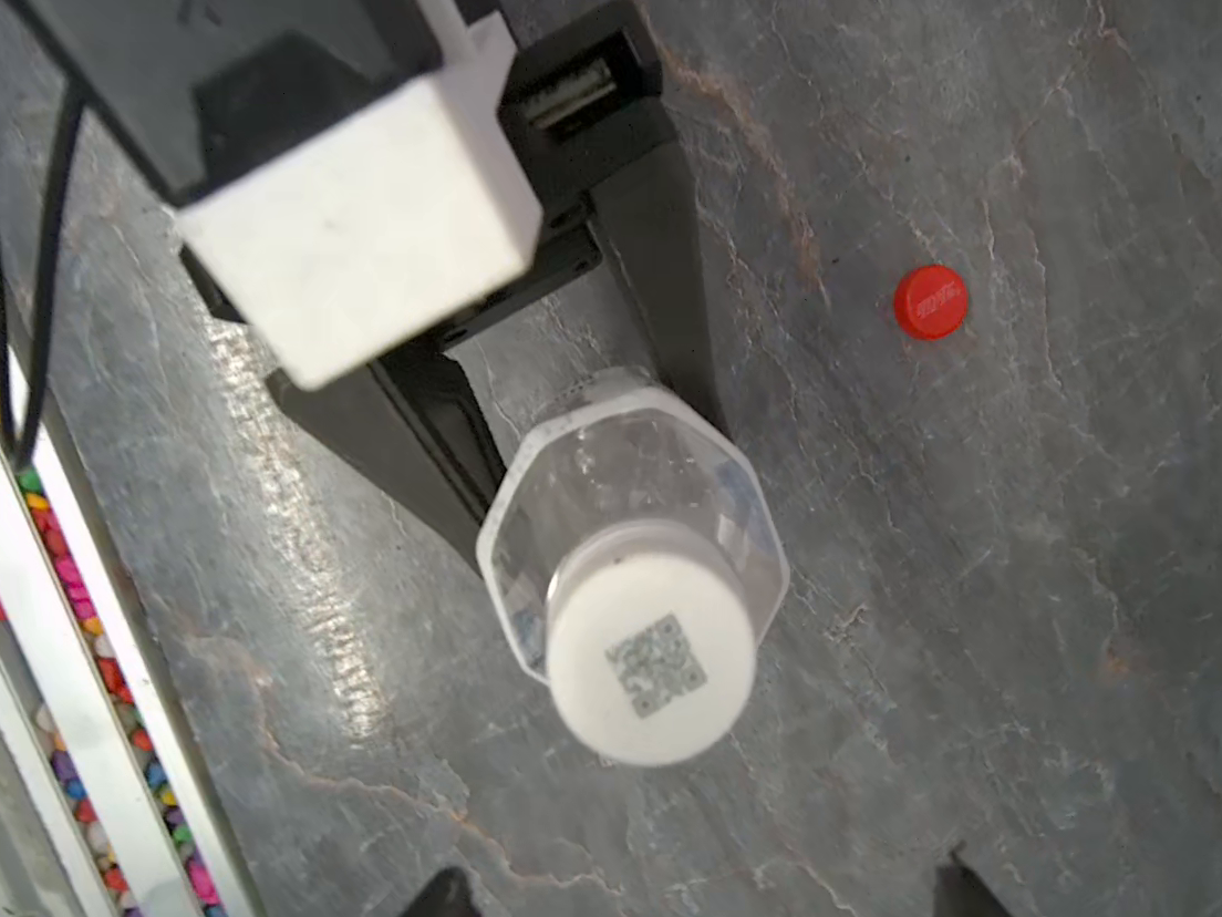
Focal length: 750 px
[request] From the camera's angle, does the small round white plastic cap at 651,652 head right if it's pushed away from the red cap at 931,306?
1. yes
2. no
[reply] 2
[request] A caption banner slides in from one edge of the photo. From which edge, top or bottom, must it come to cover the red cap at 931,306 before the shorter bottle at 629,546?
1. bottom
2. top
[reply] 2
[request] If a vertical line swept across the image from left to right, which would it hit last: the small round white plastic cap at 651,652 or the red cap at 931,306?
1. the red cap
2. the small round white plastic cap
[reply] 1
